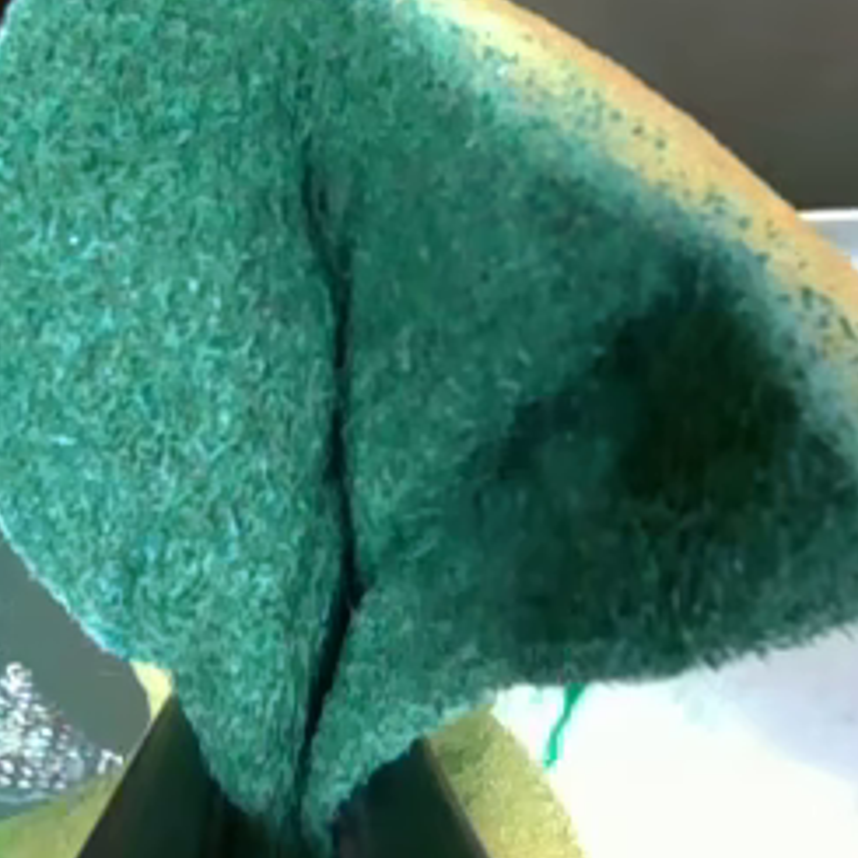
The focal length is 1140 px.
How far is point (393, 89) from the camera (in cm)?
7.9
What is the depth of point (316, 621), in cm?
7.6
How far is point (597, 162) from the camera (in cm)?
7.6
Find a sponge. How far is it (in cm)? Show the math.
Pixel: (397, 327)
Edge pixels: (83, 626), (671, 106)
Size in pixels = sqrt((671 - 83)**2 + (626 - 106)**2) = 785 px
Actual size ~ 5.6 cm
Depth = focal length * actual size / size in pixels = 1140 * 5.6 / 785 = 8.1 cm
